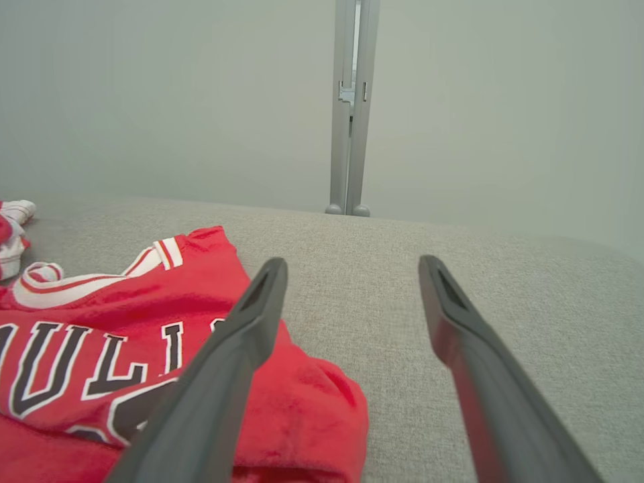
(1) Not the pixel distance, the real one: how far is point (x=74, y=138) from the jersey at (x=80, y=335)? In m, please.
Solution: 0.782
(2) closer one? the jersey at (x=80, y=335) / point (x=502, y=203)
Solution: jersey at (x=80, y=335)
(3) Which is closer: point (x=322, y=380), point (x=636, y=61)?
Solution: point (x=322, y=380)
